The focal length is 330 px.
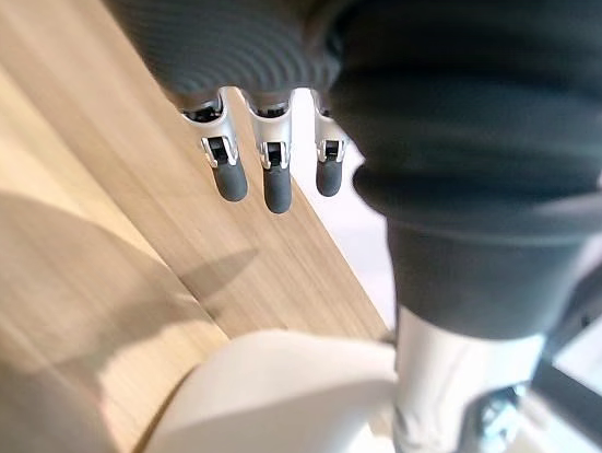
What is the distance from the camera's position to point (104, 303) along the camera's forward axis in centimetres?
8.8

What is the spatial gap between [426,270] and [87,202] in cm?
9.6

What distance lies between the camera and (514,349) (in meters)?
0.060

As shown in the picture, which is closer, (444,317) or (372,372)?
(444,317)

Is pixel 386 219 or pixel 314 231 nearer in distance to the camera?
pixel 386 219

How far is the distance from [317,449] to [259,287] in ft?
0.189

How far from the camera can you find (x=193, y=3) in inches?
2.36

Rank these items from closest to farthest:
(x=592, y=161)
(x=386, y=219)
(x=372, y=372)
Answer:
(x=592, y=161)
(x=386, y=219)
(x=372, y=372)

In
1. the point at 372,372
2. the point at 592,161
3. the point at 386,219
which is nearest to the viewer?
the point at 592,161

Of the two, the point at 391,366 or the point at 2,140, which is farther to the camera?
the point at 391,366

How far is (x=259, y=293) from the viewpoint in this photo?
127mm

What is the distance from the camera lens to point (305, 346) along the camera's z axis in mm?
131

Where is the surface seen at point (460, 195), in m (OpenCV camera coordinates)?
(0.025, -0.005, 0.052)

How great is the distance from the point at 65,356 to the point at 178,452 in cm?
5.2

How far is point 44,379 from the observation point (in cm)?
6.8

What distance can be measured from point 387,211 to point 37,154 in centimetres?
9.5

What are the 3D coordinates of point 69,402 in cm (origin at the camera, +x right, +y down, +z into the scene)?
(-5.1, 3.8, 7.0)

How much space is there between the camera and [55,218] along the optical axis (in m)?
0.088

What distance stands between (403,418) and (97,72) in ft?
0.404

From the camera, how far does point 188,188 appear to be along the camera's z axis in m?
0.113

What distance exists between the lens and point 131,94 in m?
0.103

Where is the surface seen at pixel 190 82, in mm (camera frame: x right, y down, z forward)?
(-25, -32, 76)

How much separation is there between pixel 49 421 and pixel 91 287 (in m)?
0.033
